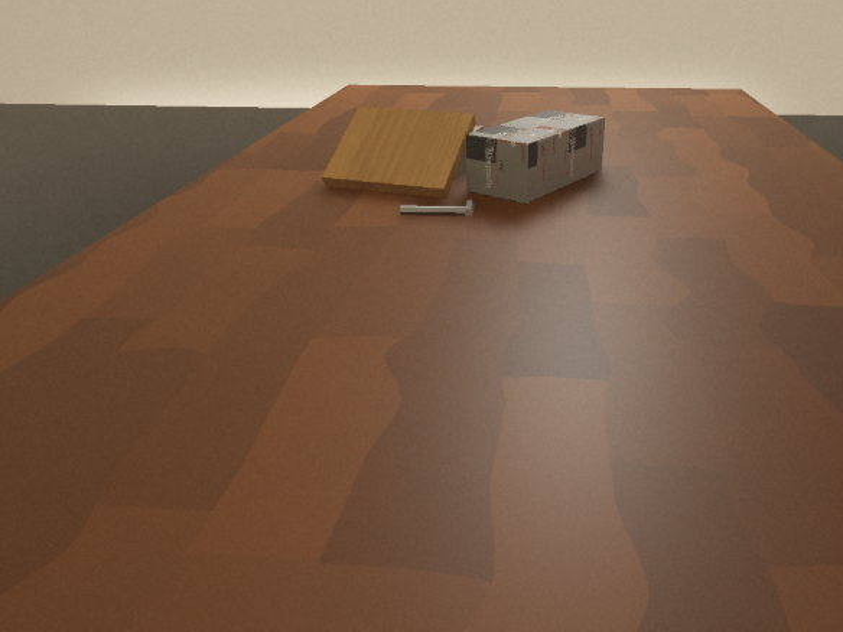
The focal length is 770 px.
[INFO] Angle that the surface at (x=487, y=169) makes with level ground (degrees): 90 deg
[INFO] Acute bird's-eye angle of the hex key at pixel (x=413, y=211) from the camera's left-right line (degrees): 6 deg
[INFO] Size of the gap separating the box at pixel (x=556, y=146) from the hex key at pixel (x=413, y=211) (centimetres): 2.9 centimeters
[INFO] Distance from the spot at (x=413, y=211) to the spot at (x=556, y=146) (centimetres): 12.3 centimeters
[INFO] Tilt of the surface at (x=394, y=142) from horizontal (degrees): 33 deg
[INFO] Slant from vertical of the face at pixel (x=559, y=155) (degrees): 0 deg
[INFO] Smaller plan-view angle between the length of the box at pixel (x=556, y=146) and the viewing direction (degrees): 40 deg
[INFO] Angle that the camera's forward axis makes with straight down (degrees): 64 deg
